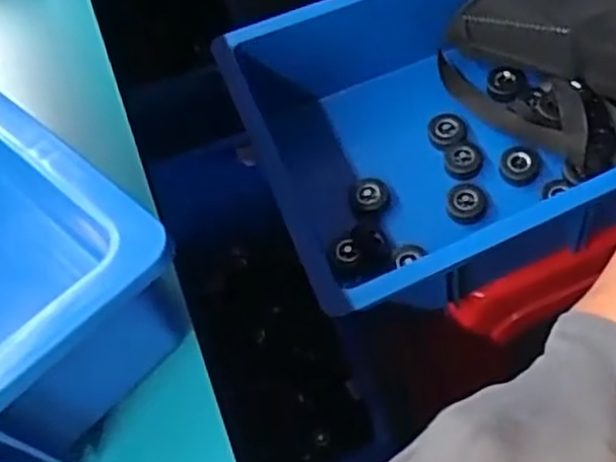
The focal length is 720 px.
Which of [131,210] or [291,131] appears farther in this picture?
[291,131]

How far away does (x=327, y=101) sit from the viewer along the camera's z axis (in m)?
0.758

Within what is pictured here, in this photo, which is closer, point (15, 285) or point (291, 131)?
point (15, 285)

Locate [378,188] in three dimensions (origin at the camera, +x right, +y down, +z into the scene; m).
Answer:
(0.067, -0.040, 0.670)

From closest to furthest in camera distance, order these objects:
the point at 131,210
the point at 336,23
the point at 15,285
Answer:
the point at 131,210 → the point at 15,285 → the point at 336,23

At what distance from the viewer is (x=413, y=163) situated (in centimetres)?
84.6

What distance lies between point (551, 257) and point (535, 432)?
0.332 meters

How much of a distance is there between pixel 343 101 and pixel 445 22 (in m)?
0.135

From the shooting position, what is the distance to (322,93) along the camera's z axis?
749mm

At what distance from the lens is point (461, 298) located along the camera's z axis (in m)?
0.625

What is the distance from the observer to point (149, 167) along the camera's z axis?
0.979 meters

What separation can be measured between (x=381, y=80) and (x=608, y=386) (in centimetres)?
50.3

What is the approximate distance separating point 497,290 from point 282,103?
11.41 inches

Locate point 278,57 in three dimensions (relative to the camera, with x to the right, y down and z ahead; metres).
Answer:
(-0.024, -0.164, 0.693)

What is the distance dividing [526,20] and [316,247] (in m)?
0.306

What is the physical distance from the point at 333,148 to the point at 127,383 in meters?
0.479

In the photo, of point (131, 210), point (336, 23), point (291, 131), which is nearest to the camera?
point (131, 210)

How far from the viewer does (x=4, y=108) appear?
1.181ft

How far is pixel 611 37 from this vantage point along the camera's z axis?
592 mm

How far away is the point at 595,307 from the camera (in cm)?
35.9

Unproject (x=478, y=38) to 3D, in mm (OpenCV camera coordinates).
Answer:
(168, -191, 683)

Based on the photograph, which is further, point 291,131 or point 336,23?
point 291,131

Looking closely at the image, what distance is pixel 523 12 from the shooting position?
0.644 meters
